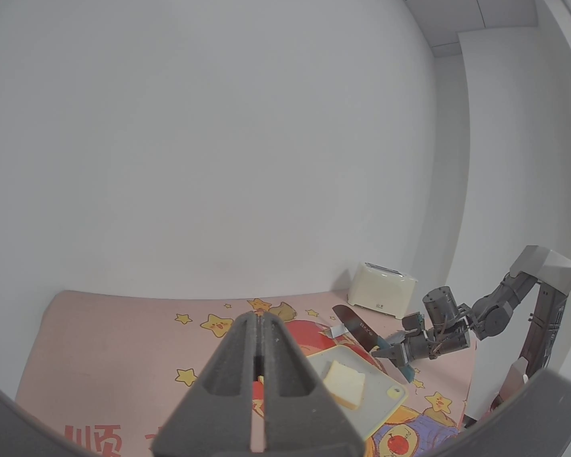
- I need to know: is pixel (397,359) over 20 cm from the camera? Write 1 for yes and 0 for no.
- 1
- Which sits further from the lens, pixel (196,55) or pixel (111,68)?
- pixel (196,55)
- Measure how far pixel (312,302) and pixel (95,363) are from each other. Give it in cm.
- about 63.2 cm
- Give me the depth of pixel (245,219). Give it in cm.
- about 54.0 cm
- Guess how far pixel (111,280) is from the lens. Give it in cm.
- about 35.4 cm
- distance camera pixel (95,363)
Give it in cm.
- about 19.6 cm
- distance camera pixel (312,302)
Give it in cm.
- about 71.4 cm
- Estimate the true distance between pixel (245,219) and pixel (196,55). Give it in cm.
- about 42.7 cm
